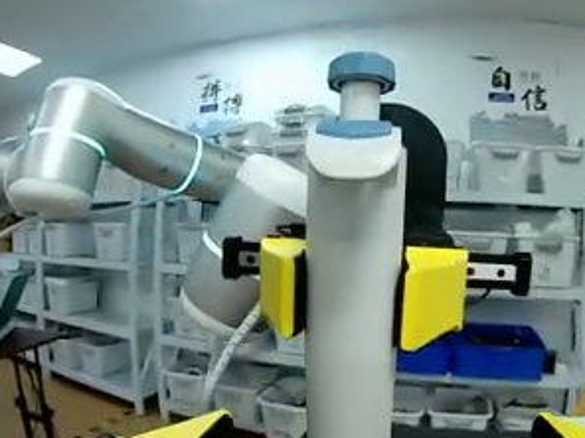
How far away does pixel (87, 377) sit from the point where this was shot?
Roughly 260.4 cm from the viewpoint.
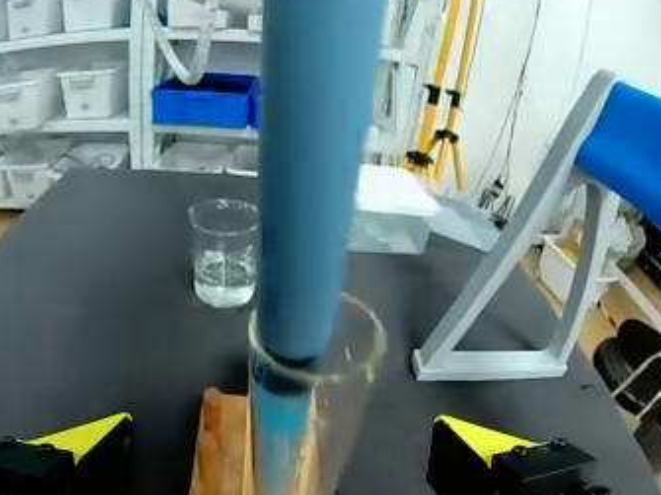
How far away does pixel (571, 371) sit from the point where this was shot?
Roughly 36.5 cm from the viewpoint.
